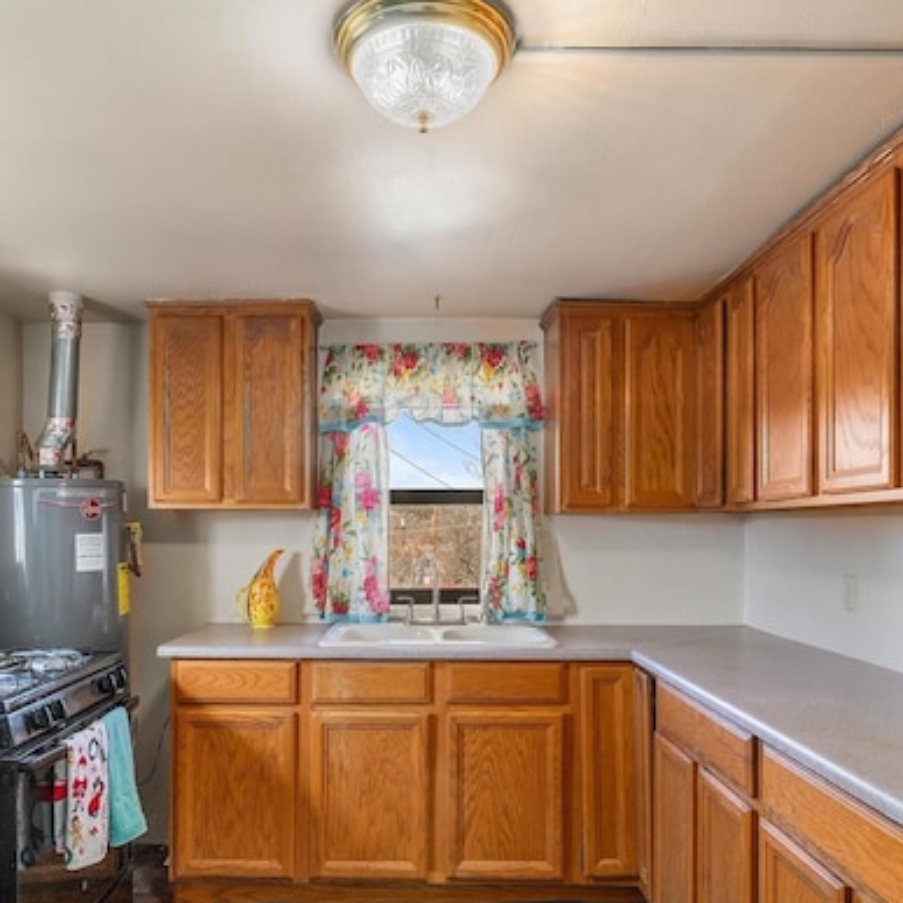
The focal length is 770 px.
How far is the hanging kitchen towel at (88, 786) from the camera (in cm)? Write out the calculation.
Edge pixels: (86, 727), (85, 869)
Real size ≈ 37.6 cm
Size in pixels = √((86 - 85)² + (869 - 727)²) = 142 px
Depth = focal length × real size / size in pixels = 770 × 37.6 / 142 = 203.9 cm
